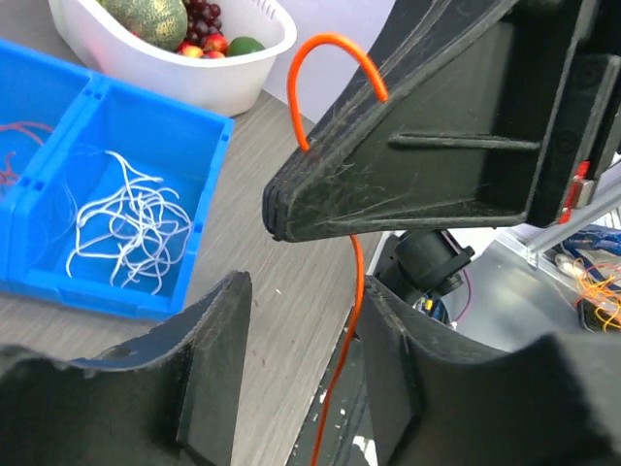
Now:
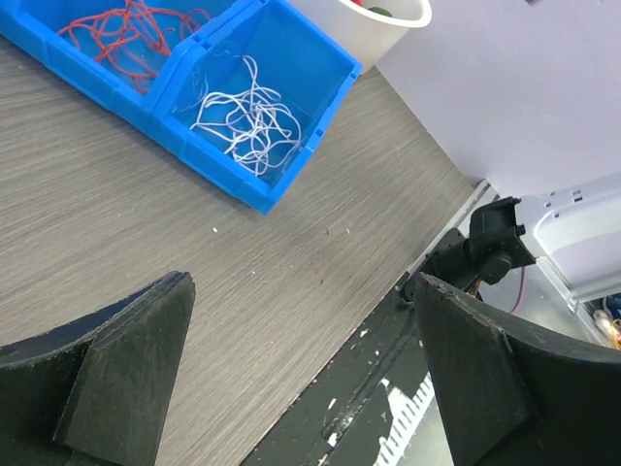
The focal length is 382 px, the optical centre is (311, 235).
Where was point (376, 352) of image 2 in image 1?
[342, 412]
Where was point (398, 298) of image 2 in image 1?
[350, 340]
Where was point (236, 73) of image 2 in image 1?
[107, 167]
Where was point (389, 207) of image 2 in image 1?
[317, 243]
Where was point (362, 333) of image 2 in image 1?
[321, 398]
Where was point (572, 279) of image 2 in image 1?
[526, 233]
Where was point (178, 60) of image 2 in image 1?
[9, 218]
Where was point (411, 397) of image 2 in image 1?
hidden
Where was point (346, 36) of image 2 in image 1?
[211, 88]
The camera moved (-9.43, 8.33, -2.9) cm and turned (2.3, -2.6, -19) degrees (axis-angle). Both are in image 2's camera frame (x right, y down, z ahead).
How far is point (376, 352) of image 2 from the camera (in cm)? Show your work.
Same point in image 1: (342, 412)
Lens distortion: small
Corrected for the turn = (342, 412) rotated by (-2.3, 2.6, 19) degrees = (297, 434)
Parallax in y = 434 - 352 = 82 px
Pixels from centre = 434 - 235 = 199 px
Depth = (focal length * move down - pixels from centre * move ahead) / parallax = (382 * 8.33 - 199 * (-2.9)) / 82 = (3182.06 - (-577.1)) / 82 = 3759.16 / 82 = 45.8 cm
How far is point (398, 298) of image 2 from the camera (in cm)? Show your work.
Same point in image 1: (350, 340)
Lens distortion: small
Corrected for the turn = (350, 340) rotated by (-2.3, 2.6, 19) degrees = (328, 367)
Parallax in x = 328 - 398 = -70 px
Pixels from centre = 328 - 311 = 17 px
Depth = (focal length * move right - pixels from centre * move ahead) / parallax = (382 * (-9.43) - 17 * (-2.9)) / (-70) = (-3602.26 - (-49.3)) / (-70) = -3552.96 / (-70) = 50.8 cm
